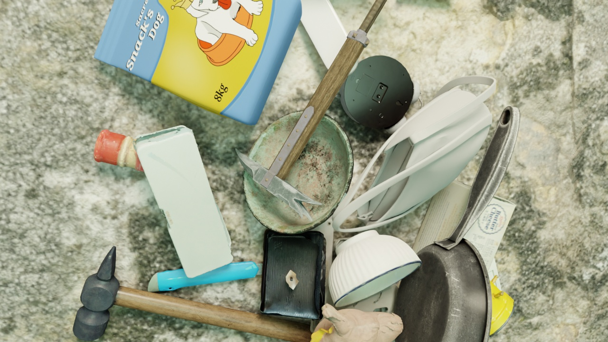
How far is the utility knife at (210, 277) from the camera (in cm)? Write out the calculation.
Edge pixels: (148, 284), (261, 267)
Real size across the view ≈ 15.9 cm
Apparent size = √((261 - 148)² + (284 - 267)²) = 114 px
Focal length ≈ 440 px
Depth = focal length × real size / apparent size = 440 × 15.9 / 114 = 61.4 cm
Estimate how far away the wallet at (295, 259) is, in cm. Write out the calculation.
Edge pixels: (292, 234), (292, 317)
Real size across the view ≈ 11.3 cm
Apparent size = 317 - 234 = 83 px
Depth = focal length × real size / apparent size = 440 × 11.3 / 83 = 59.9 cm
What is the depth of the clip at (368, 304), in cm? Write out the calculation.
Edge pixels: (328, 283), (398, 283)
Real size across the view ≈ 9.8 cm
Apparent size = 398 - 328 = 70 px
Depth = focal length × real size / apparent size = 440 × 9.8 / 70 = 61.6 cm
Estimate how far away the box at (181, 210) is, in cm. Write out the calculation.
Edge pixels: (159, 130), (208, 271)
Real size across the view ≈ 18.5 cm
Apparent size = √((208 - 159)² + (271 - 130)²) = 149 px
Depth = focal length × real size / apparent size = 440 × 18.5 / 149 = 54.6 cm
